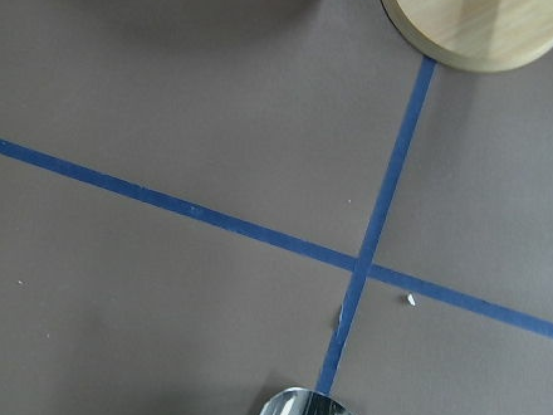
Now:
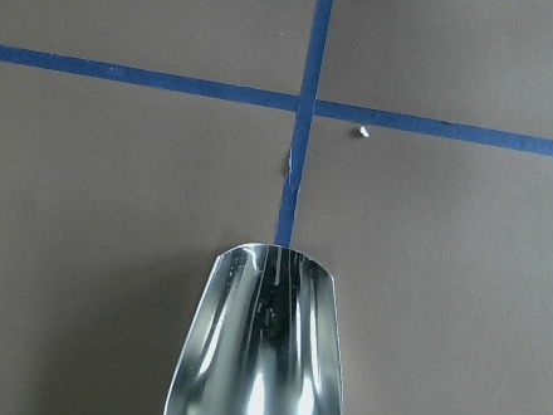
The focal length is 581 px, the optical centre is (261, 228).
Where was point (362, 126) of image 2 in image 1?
[410, 294]
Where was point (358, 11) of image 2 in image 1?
[420, 190]
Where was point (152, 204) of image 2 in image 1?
[210, 337]
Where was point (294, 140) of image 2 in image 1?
[347, 297]
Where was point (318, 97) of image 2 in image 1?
[374, 261]
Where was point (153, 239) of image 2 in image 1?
[207, 369]
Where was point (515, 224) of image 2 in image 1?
[536, 404]
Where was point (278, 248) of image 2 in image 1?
[320, 396]
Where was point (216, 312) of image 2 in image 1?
out of view
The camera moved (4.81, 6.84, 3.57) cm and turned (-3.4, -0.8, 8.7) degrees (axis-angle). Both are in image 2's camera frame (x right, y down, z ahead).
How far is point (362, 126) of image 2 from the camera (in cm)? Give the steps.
Same point in image 1: (410, 294)
Lens distortion: small
Corrected for the turn = (410, 294) rotated by (3.4, 0.8, -8.7) degrees = (424, 236)
Shift in y = 236 - 126 = 110 px
Pixels from centre = 236 - 228 = 8 px
Depth = (focal length * move down - pixels from centre * move ahead) / shift = (581 * 6.84 - 8 * 3.57) / 110 = (3974.04 - 28.56) / 110 = 3945.48 / 110 = 35.9 cm
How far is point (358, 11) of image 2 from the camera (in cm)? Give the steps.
Same point in image 1: (420, 190)
Lens distortion: small
Corrected for the turn = (420, 190) rotated by (3.4, 0.8, -8.7) degrees = (420, 131)
Shift in y = 131 - 11 = 120 px
Pixels from centre = 131 - 228 = -97 px
Depth = (focal length * move down - pixels from centre * move ahead) / shift = (581 * 6.84 - (-97) * 3.57) / 120 = (3974.04 - (-346.29)) / 120 = 4320.33 / 120 = 36.0 cm
